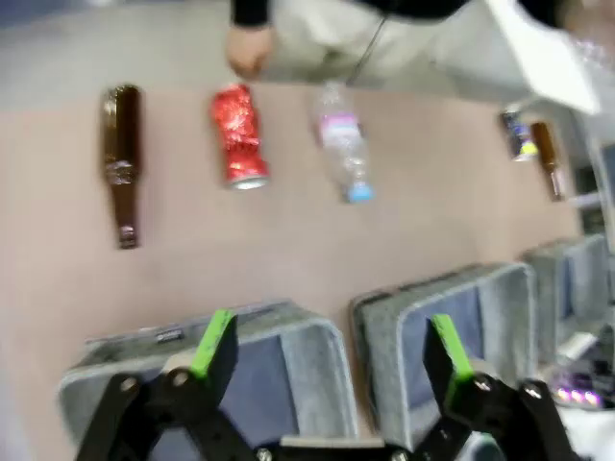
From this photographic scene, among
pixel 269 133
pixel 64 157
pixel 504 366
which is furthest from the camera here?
pixel 504 366

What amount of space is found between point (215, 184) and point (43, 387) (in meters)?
0.34

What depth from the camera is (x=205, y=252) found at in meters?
0.41

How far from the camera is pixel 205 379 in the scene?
0.09m

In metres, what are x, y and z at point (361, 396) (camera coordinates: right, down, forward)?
(0.076, 0.225, 0.449)

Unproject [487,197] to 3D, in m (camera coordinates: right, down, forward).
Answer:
(0.342, -0.073, 0.599)

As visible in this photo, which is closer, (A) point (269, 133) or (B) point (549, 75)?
(A) point (269, 133)

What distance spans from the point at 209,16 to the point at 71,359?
1.52 meters

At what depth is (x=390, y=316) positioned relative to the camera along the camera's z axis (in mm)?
379

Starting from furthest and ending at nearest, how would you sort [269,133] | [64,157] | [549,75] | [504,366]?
[549,75] > [504,366] > [269,133] > [64,157]

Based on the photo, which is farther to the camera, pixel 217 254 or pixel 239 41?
pixel 239 41

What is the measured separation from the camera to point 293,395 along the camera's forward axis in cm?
40.3

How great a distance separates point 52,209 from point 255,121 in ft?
0.91

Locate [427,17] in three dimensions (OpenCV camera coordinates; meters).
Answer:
(0.201, -0.366, 0.482)

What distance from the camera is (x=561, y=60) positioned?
36.56 inches

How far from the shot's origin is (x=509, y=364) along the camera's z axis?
50.4 cm

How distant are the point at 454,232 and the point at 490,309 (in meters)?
0.15

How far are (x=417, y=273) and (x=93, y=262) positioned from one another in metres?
0.45

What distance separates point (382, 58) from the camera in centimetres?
60.6

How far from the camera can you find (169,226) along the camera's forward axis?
0.40 m

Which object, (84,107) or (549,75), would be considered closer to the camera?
(84,107)

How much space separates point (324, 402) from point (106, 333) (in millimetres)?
271

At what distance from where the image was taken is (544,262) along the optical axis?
0.54 m
